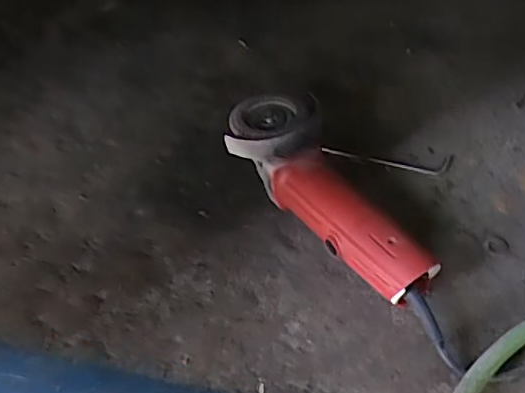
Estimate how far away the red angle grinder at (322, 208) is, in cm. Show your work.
Edge pixels: (245, 99), (409, 287)
Physical size: about 25.7 cm
Apparent size = sqrt((409 - 245)^2 + (287 - 99)^2) = 249 px
Focal length: about 590 px
Distance = focal length * physical size / apparent size = 590 * 25.7 / 249 = 60.9 cm
